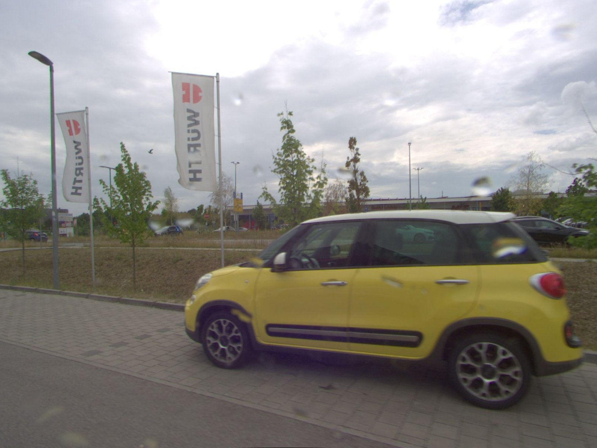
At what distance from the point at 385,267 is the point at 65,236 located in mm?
41669

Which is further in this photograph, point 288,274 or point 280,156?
point 280,156

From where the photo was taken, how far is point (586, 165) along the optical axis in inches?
274

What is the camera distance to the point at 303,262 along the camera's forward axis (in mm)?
3912

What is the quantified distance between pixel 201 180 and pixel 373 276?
1021cm

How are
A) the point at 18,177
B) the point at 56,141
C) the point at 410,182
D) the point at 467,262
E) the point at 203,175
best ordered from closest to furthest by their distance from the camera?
the point at 467,262 → the point at 56,141 → the point at 203,175 → the point at 18,177 → the point at 410,182

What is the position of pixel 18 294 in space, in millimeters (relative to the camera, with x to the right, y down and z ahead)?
(-7073, 1696, 8929)

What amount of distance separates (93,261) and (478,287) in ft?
63.8

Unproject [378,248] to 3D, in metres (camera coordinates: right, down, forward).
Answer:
(0.75, 0.22, 3.49)

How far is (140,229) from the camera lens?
42.2ft

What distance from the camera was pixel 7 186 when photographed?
15.8 meters

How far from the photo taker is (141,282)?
15.8 meters

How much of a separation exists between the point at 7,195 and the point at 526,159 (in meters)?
38.1

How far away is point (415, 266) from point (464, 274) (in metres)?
0.40

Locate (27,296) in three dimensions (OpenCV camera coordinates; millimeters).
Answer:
(-6544, 1689, 8559)

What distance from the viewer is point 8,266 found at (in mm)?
17893

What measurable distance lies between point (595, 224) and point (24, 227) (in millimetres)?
20498

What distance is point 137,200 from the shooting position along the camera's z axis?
42.9 feet

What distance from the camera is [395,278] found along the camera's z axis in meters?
3.38

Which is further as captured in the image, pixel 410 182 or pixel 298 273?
pixel 410 182

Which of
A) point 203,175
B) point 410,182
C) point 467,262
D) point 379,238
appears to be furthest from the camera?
point 410,182

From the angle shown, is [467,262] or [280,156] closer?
[467,262]

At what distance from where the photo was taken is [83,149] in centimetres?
1611
